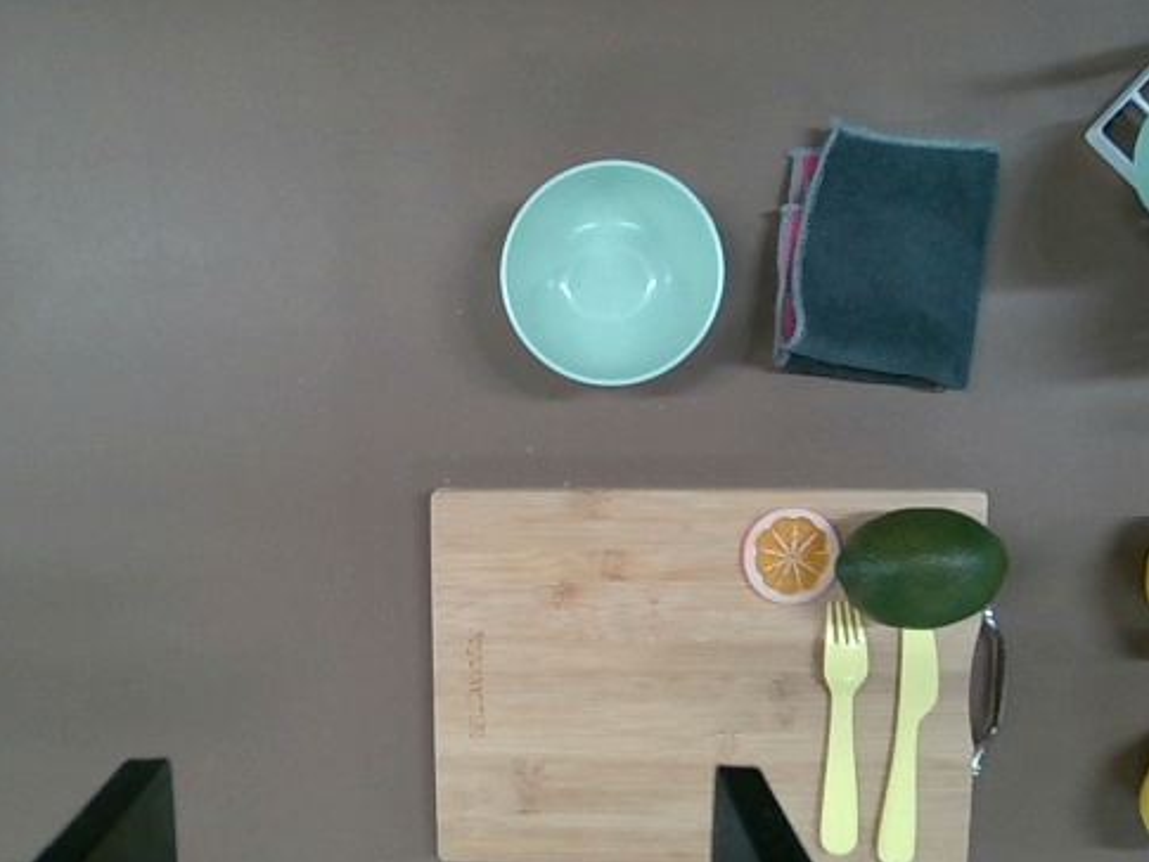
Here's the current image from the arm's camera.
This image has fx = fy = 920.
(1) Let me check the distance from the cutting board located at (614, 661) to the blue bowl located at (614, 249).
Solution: approximately 10 inches
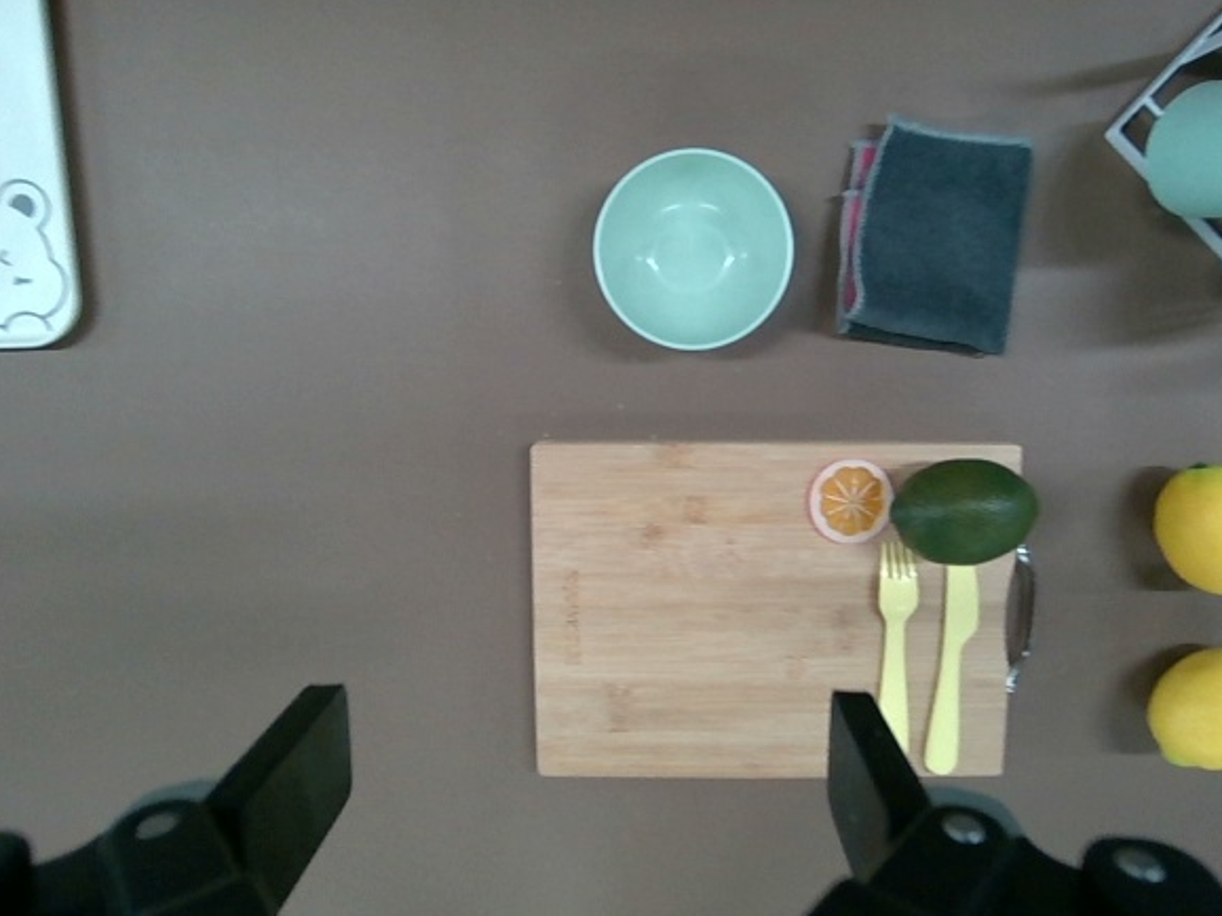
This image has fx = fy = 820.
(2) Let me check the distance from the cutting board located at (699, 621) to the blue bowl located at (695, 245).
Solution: approximately 10 inches
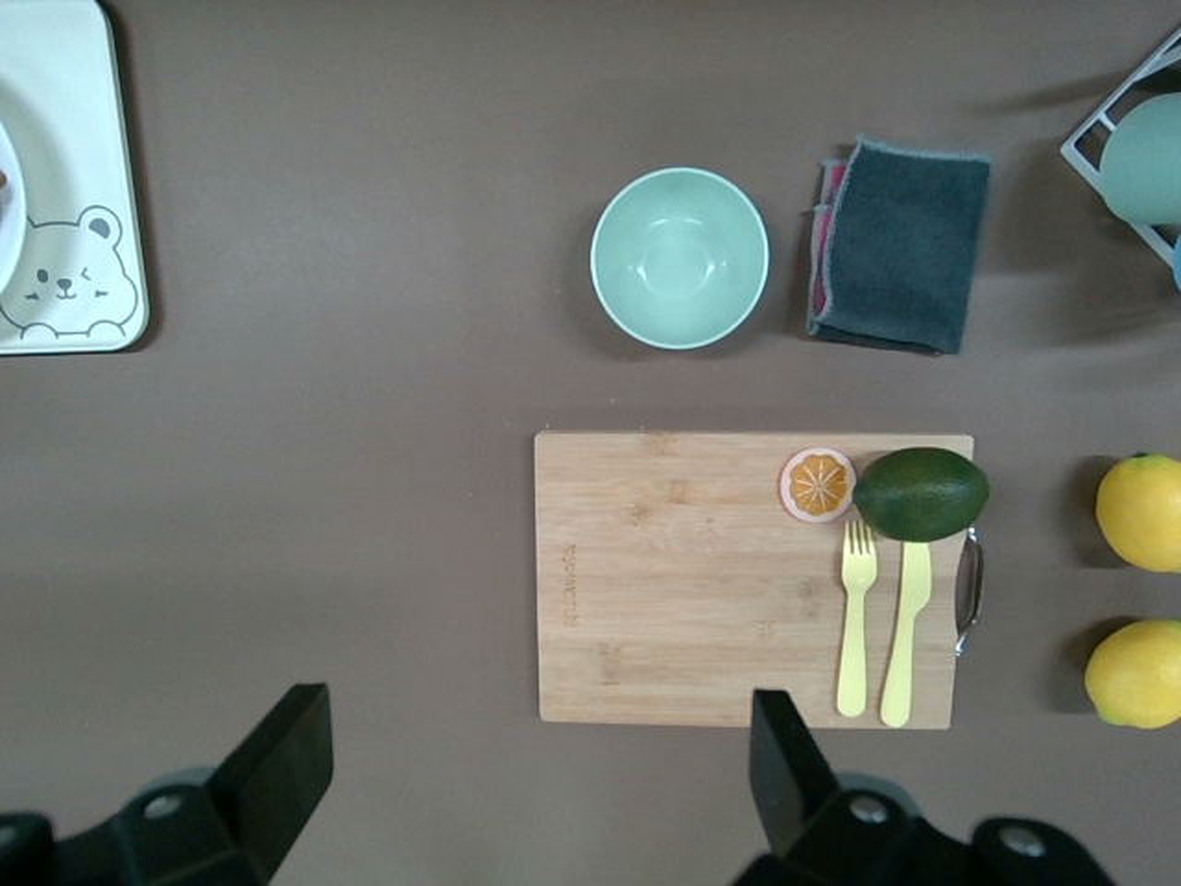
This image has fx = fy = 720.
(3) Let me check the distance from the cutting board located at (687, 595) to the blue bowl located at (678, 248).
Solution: approximately 11 inches
